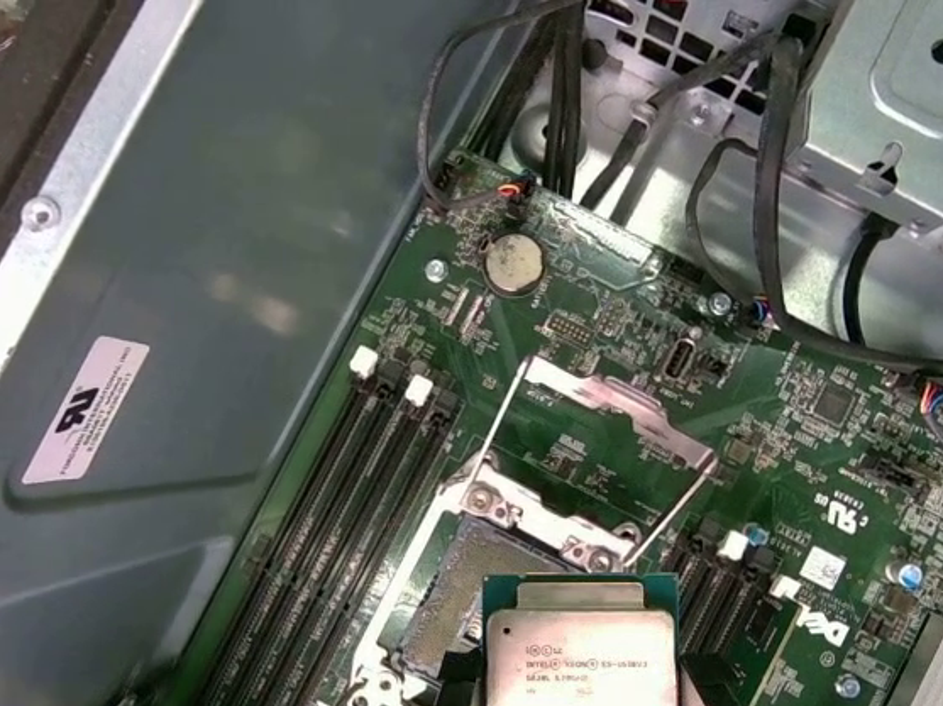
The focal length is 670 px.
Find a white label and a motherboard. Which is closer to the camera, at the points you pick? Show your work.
White label: pixel (75, 435), depth ≈ 12.4 cm
Motherboard: pixel (549, 398), depth ≈ 23.6 cm
Comparison: 12.4 < 23.6
Closer: white label
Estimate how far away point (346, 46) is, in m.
0.142
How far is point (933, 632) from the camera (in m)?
0.229
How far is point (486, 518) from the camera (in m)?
0.230
